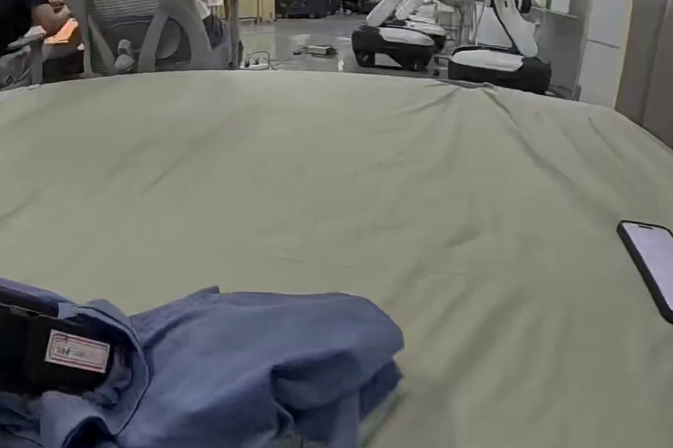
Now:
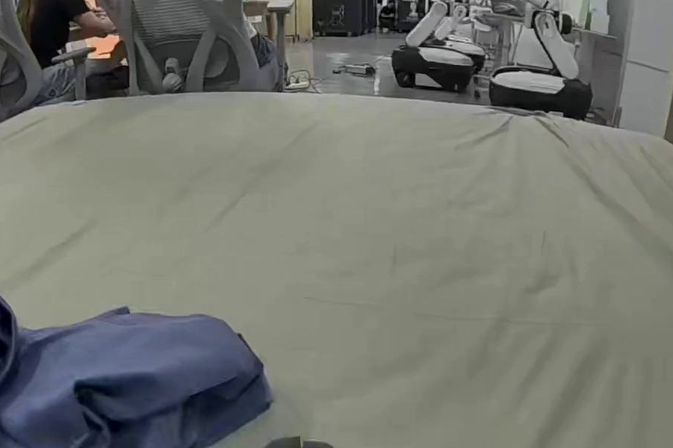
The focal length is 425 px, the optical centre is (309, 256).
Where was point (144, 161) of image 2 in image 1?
[90, 138]
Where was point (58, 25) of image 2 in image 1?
[20, 12]
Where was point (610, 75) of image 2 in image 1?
[571, 54]
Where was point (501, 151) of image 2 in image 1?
[440, 119]
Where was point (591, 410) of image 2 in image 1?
[504, 354]
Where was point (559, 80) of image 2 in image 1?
[517, 58]
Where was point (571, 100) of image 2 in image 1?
[530, 77]
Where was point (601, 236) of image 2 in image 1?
[533, 195]
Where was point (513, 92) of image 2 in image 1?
[471, 70]
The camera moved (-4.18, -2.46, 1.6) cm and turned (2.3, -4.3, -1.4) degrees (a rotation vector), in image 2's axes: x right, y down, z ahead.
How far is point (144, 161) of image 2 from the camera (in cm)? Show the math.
In image 1: (90, 138)
Lens distortion: too large to triangulate
Estimated depth ≈ 65.5 cm
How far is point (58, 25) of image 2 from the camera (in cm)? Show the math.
In image 1: (20, 12)
Lens distortion: too large to triangulate
Estimated depth ≈ 139.0 cm
